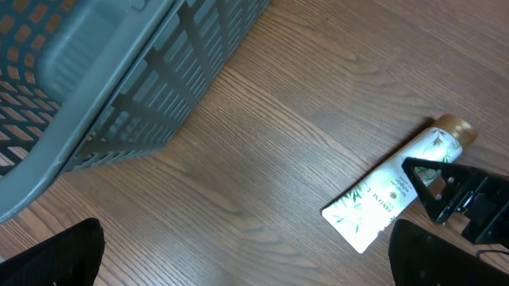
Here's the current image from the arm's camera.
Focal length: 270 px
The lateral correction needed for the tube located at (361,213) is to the right.
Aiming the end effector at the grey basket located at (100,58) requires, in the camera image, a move up.
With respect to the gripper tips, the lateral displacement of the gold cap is twenty-eight centimetres right.
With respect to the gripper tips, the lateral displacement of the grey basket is seven centimetres left.
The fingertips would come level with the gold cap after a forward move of twenty-four centimetres.
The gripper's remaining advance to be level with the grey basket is seven centimetres.
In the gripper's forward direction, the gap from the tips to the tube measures twenty-one centimetres.
